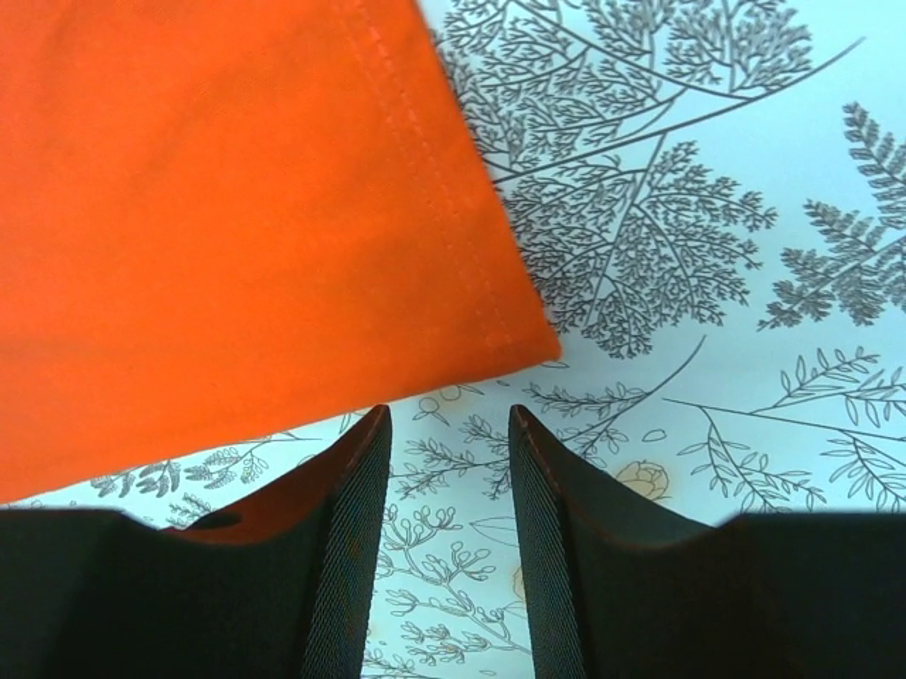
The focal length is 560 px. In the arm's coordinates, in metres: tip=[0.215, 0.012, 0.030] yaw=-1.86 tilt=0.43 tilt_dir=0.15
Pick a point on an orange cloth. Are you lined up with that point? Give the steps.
Orange cloth: pixel (256, 241)
Going straight down, the gripper lands at: (462, 376)
Gap right in the picture ~ -0.059 m
Gap up in the picture ~ 0.039 m
Picture right, in the arm's axes = (cos(yaw), sin(yaw)) = (cos(-1.86), sin(-1.86)) = (-0.285, -0.958)
Picture up, in the arm's axes = (-sin(yaw), cos(yaw)) = (0.958, -0.285)
Move = gap right * picture right + gap up * picture up = -0.059 * (-0.285, -0.958) + 0.039 * (0.958, -0.285) = (0.054, 0.045) m
Goal = tip + move = (0.215, 0.012) + (0.054, 0.045) = (0.269, 0.057) m
Distance to move = sqrt(0.054**2 + 0.045**2) = 0.070 m
Lined up (within 0.02 m)? 0.070 >= 0.02, so no
